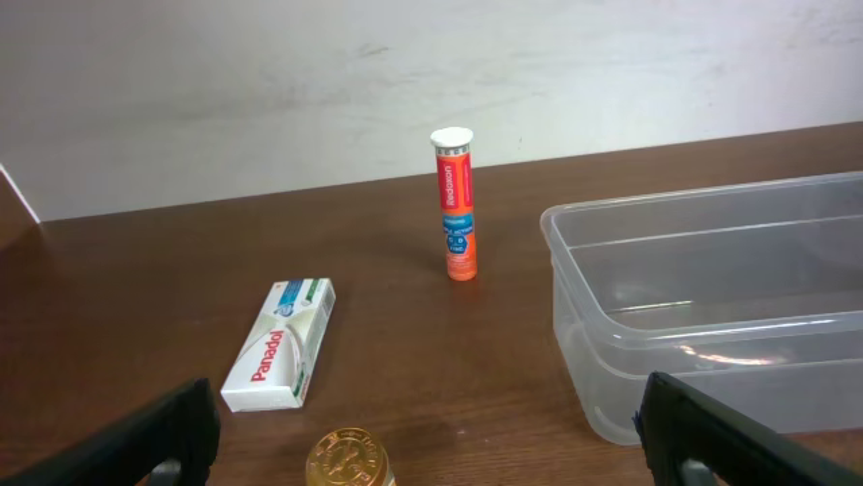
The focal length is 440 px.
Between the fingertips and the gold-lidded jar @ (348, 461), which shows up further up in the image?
the fingertips
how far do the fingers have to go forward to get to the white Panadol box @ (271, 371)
approximately 16.0 cm
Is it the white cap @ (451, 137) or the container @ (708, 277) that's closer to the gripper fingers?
the white cap
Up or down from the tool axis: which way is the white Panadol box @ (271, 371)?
down
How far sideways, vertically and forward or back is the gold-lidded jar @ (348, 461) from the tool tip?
left 4.0 cm, down 11.4 cm and forward 7.2 cm
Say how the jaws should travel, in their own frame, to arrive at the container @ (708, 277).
right 21.7 cm, down 10.2 cm and forward 22.5 cm
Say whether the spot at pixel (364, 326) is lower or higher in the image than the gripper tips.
higher
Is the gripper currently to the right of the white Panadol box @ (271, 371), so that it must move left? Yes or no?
yes
